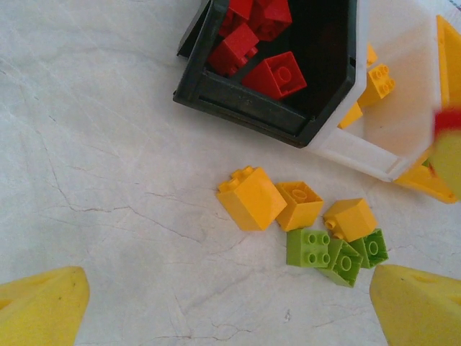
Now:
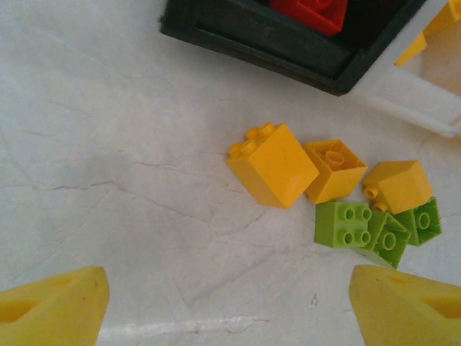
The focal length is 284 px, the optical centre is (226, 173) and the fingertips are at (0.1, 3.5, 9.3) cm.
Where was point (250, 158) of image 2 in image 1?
[235, 191]
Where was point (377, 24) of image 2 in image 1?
[322, 100]
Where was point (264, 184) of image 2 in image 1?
[246, 211]
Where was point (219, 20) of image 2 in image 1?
[215, 94]
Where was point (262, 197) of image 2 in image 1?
[244, 223]
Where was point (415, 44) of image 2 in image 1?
[353, 113]
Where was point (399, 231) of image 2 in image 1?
[353, 255]
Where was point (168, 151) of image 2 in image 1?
[172, 185]
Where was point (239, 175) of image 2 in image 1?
[226, 206]
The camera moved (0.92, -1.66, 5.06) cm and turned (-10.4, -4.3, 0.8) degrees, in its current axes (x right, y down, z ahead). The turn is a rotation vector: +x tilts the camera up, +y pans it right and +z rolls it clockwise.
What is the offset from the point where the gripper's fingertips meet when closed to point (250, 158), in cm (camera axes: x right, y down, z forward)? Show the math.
In image 1: (235, 191)
Lens distortion: small
With the camera's turn undone = (235, 191) rotated by (10.4, 4.3, -0.8) degrees = (256, 139)
Parallax in y = 139 - 158 = -19 px
Pixels from centre = 139 - 173 = -34 px
Depth = (focal length · move down - pixels from centre · move ahead) / parallax = (284 · (-1.66) - (-34) · 5.06) / (-19) = (-471.44 - (-172.04)) / (-19) = -299.4 / (-19) = 15.8 cm
Right of the camera = (x - centre x) · depth / focal length = (250 - 226) · 15.8 / 284 = 1.3 cm
Down from the camera = (y - centre y) · depth / focal length = (158 - 173) · 15.8 / 284 = -0.8 cm
From the fingertips = (right, down, depth) - fingertips = (1.3, -0.8, 15.8) - (0.1, 3.5, 9.3) = (1.2, -4.3, 6.5) cm
If I closed now, would that point be between the fingertips? no
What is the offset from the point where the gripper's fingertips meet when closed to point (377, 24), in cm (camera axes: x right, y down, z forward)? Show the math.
In image 1: (322, 100)
Lens distortion: small
With the camera's turn undone = (322, 100) rotated by (10.4, 4.3, -0.8) degrees = (353, 37)
Parallax in x = 353 - 377 = -24 px
Pixels from centre = 353 - 226 = 127 px
Depth = (focal length · move right - pixels from centre · move ahead) / parallax = (284 · 0.92 - 127 · 5.06) / (-24) = (261.28 - 642.62) / (-24) = -381.34 / (-24) = 15.9 cm
Right of the camera ≈ 8.6 cm
Down from the camera ≈ -8.5 cm
From the fingertips = (right, down, depth) - fingertips = (8.6, -8.5, 15.9) - (0.1, 3.5, 9.3) = (8.5, -12.0, 6.6) cm
If I closed now, would that point be between the fingertips? no
